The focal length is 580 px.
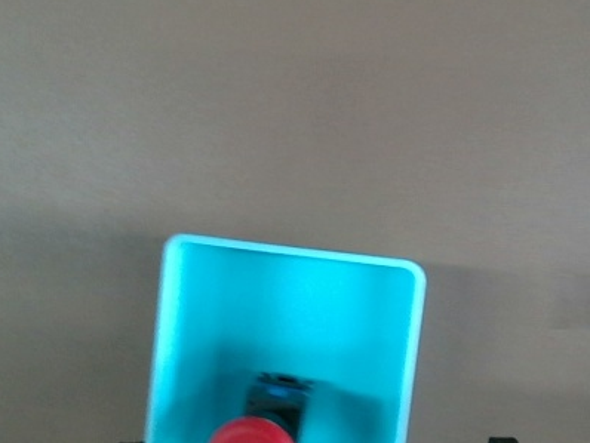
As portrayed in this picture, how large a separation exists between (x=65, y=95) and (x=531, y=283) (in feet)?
0.886

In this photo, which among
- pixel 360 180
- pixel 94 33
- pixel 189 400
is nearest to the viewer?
pixel 189 400

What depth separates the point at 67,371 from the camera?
0.328 m

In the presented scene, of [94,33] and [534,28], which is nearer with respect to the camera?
[534,28]

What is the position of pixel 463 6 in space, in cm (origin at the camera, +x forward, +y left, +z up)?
(29.6, -8.8, 11.3)

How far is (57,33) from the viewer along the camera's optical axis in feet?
1.074

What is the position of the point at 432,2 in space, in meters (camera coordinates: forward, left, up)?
(0.298, -0.072, 0.115)

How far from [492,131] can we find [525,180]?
0.102 ft

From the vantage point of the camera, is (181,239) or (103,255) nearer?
(181,239)

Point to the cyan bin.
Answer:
(294, 257)

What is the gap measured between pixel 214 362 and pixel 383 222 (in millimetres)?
116

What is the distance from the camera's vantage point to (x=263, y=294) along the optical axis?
310 mm

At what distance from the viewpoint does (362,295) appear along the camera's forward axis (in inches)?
11.91

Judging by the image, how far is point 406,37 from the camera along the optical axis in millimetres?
300

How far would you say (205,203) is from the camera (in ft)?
1.037

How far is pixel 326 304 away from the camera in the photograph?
0.305 metres

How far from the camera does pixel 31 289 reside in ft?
1.085

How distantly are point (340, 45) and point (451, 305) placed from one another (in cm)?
15.0
